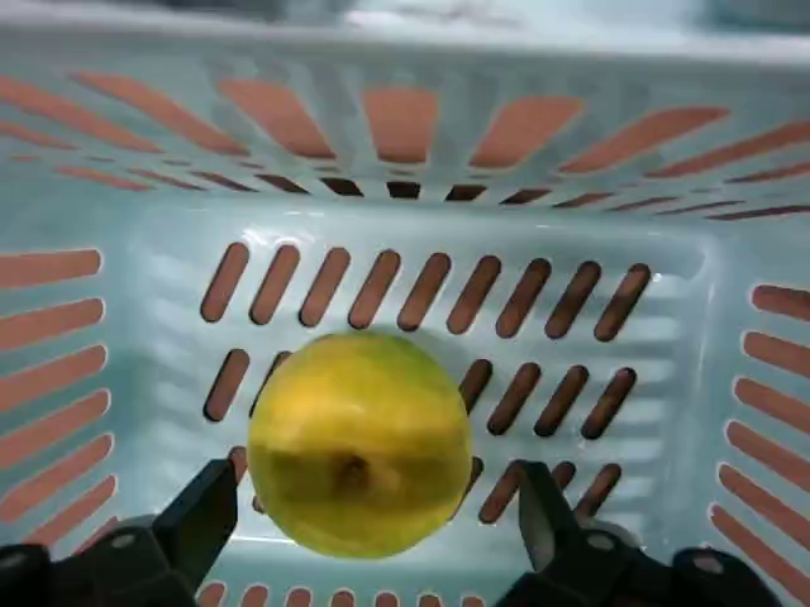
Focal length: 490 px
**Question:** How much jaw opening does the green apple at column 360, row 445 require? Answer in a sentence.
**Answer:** I'd put it at 3.0 inches.

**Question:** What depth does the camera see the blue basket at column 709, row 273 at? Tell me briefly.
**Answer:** Roughly 8.3 inches from the viewpoint.

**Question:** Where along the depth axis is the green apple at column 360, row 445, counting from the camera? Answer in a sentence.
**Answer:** The green apple at column 360, row 445 sits about 6.2 inches away.

